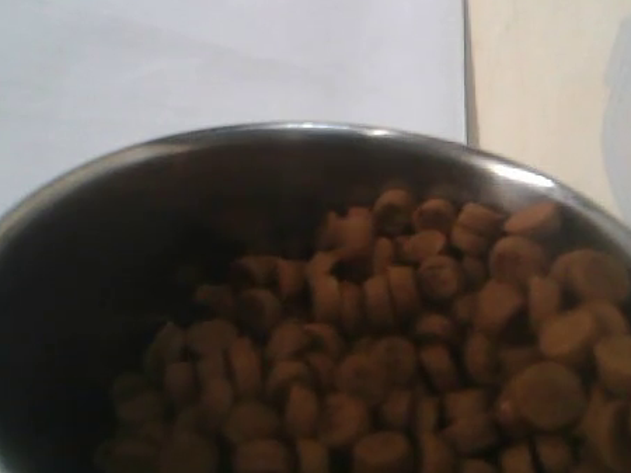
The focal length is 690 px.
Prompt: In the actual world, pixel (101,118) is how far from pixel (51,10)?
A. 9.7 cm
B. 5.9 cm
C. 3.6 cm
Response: B

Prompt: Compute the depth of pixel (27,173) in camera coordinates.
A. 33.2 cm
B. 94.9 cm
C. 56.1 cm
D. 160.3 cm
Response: A

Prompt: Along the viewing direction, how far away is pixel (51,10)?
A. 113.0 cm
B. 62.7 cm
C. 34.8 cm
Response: C

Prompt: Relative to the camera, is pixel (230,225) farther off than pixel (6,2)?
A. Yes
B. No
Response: B

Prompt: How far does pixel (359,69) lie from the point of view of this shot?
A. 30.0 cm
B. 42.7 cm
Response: B

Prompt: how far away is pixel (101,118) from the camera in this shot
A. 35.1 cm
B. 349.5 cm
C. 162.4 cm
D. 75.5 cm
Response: A

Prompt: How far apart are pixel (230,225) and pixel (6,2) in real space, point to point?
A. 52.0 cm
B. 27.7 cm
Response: B

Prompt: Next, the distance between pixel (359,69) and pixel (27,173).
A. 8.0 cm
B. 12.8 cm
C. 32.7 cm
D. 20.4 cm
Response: D

